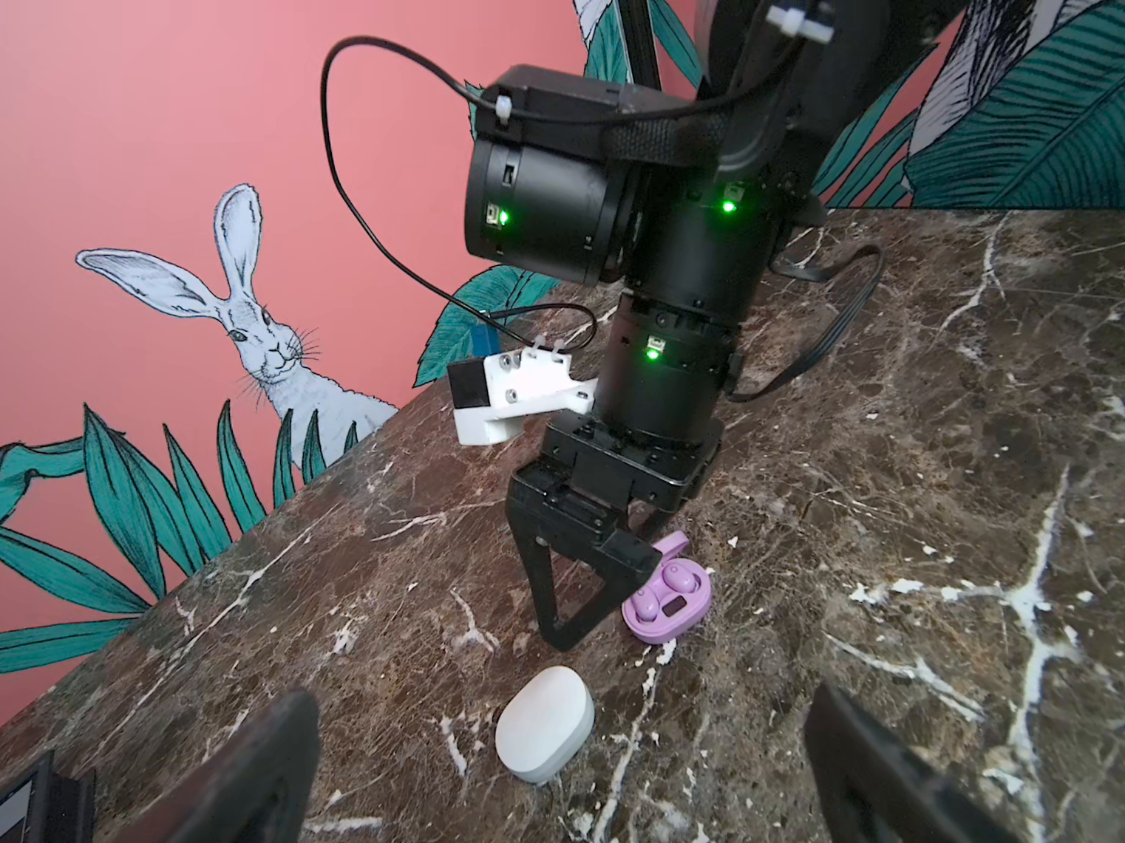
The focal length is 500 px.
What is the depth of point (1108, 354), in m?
0.350
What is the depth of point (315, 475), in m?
0.601
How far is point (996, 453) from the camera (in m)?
0.327
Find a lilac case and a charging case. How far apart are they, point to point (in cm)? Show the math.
Lilac case: at (682, 580), depth ≈ 31.8 cm
Charging case: at (549, 715), depth ≈ 28.2 cm
Gap across the image ≈ 10.5 cm
Depth gap = 31.8 - 28.2 = 3.6 cm
Distance = √(gap across the image² + depth gap²) = √(10.5² + 3.6²) = 11.1 cm
